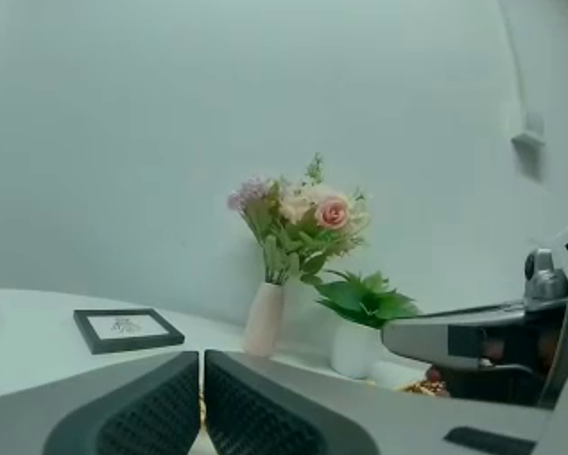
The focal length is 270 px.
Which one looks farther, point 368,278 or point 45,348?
point 368,278

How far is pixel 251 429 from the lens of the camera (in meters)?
0.073

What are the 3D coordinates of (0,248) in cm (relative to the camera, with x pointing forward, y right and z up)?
(54.8, -86.3, -7.4)

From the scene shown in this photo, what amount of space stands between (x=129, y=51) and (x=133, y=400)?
0.842 m

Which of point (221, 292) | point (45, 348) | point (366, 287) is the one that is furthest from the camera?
point (221, 292)

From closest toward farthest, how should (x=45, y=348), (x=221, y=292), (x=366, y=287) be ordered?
(x=45, y=348) < (x=366, y=287) < (x=221, y=292)

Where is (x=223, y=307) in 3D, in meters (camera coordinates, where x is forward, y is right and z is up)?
(0.570, -0.127, -0.176)

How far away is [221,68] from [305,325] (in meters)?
0.622

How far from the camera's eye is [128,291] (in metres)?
0.562

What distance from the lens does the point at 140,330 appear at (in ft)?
1.229

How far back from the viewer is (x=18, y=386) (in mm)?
165

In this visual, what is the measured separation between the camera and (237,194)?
1.444 ft

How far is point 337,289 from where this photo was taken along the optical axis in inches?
18.48

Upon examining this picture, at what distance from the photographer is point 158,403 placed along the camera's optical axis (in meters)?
0.069

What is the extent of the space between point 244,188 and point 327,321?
1.088ft

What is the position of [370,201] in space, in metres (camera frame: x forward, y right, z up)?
(0.592, 0.183, 0.054)

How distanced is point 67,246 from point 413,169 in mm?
865

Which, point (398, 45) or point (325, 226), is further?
point (398, 45)

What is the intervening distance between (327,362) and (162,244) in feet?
1.398

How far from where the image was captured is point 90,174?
0.568 metres

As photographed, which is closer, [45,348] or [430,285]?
[45,348]

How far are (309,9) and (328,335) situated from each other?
2.566ft

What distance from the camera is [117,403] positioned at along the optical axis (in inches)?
2.12
